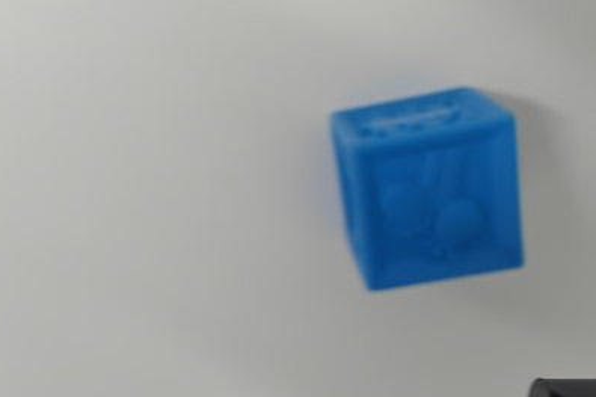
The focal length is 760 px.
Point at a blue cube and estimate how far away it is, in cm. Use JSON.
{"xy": [426, 162], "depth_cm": 25.5}
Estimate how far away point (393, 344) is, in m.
0.327
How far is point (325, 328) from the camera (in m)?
0.325
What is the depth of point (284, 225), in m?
0.312
